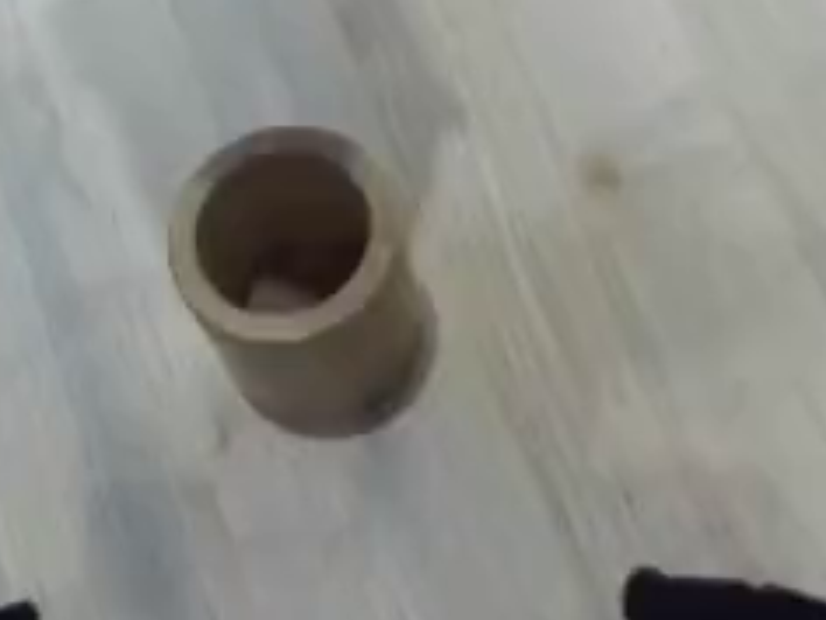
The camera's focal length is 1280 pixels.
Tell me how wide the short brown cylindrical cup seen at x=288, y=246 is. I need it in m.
about 0.053 m
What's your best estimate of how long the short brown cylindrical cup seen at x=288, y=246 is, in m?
about 0.083 m
